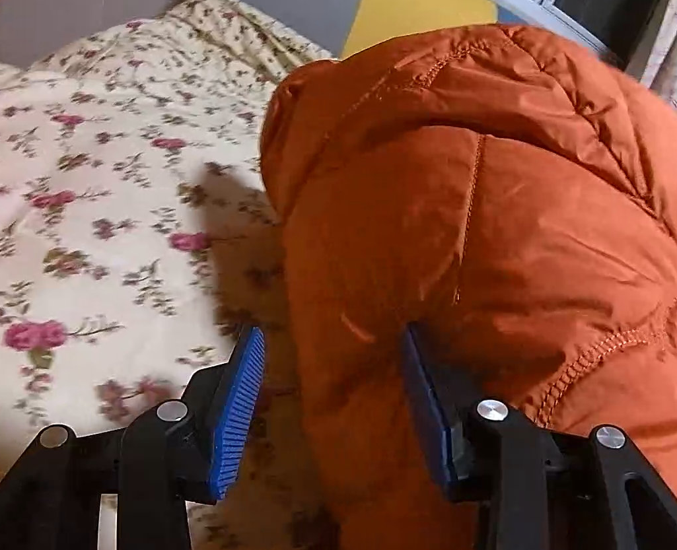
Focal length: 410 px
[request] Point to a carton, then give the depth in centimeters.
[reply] I don't see a carton.
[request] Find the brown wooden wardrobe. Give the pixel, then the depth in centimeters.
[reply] I don't see any brown wooden wardrobe in this image.
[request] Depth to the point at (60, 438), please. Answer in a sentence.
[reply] The camera sees the point at (60, 438) at a depth of 6.5 cm.
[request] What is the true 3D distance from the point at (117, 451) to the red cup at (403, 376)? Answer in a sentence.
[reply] The camera can't see the red cup from here.
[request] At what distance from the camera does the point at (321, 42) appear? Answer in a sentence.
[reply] The distance from the camera to the point at (321, 42) is 87.1 cm.
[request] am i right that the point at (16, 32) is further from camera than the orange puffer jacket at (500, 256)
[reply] yep
